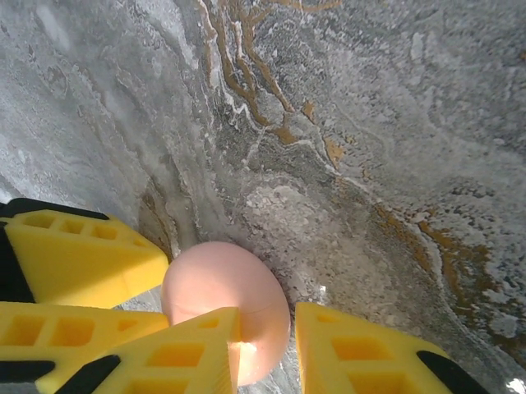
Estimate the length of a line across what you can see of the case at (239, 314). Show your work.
Actual span ≈ 4.7 cm
Edge pixels: (177, 257), (283, 354)
Span in pixels = √((283 - 177)² + (354 - 257)²) = 144 px
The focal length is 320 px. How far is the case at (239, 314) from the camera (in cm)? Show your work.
Distance = focal length × actual span / span in pixels = 320 × 4.7 / 144 = 10.4 cm
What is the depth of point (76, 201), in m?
0.191
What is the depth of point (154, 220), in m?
0.144
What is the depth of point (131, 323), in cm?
10.0
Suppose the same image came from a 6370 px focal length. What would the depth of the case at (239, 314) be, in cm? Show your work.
Distance = focal length × actual span / span in pixels = 6370 × 4.7 / 144 = 207.9 cm
